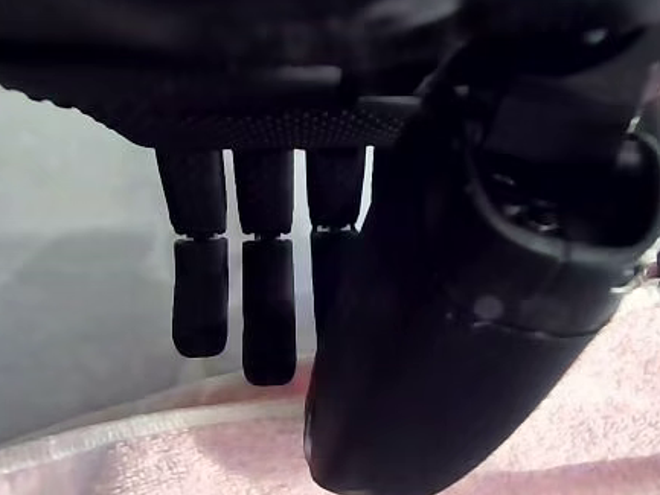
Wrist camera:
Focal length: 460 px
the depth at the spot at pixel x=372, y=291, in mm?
Somewhere near 67 millimeters.
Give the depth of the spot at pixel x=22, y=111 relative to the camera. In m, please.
Looks like 0.205 meters.
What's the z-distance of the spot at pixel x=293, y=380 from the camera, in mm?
Roughly 134 millimeters.
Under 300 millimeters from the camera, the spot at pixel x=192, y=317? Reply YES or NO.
YES
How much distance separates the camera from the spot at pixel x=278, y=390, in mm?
Its depth is about 134 millimeters.
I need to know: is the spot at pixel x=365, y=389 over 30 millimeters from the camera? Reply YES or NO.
YES
